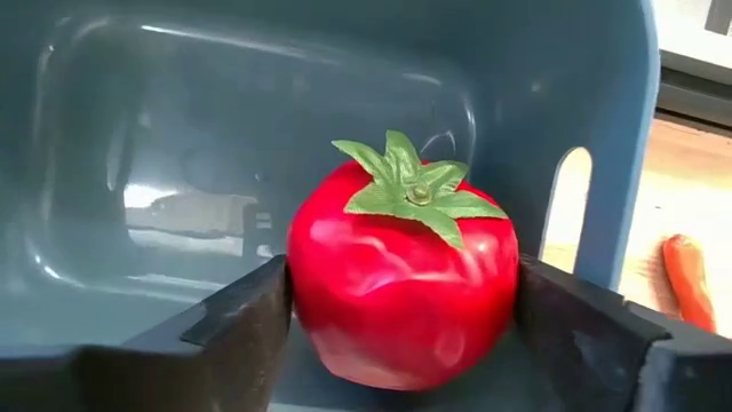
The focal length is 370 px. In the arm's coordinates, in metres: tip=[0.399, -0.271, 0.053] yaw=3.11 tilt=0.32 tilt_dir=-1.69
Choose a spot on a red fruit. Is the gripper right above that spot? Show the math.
Red fruit: pixel (399, 275)
Where the gripper would land: (408, 269)
Offset right in the picture ≈ -0.005 m
Offset up in the picture ≈ 0.004 m
Picture right, in the arm's axes = (cos(yaw), sin(yaw)) = (cos(3.11), sin(3.11)) = (-1.000, 0.032)
Picture up, in the arm's axes = (-sin(yaw), cos(yaw)) = (-0.032, -1.000)
Move = offset right * picture right + offset up * picture up = -0.005 * (-1.000, 0.032) + 0.004 * (-0.032, -1.000) = (0.005, -0.004) m
New position = tip + move = (0.399, -0.271) + (0.005, -0.004) = (0.404, -0.275) m
Distance to move = sqrt(0.005^2 + (-0.004)^2) = 0.006 m
Lined up (within 0.02 m)? 0.006 < 0.02, so yes
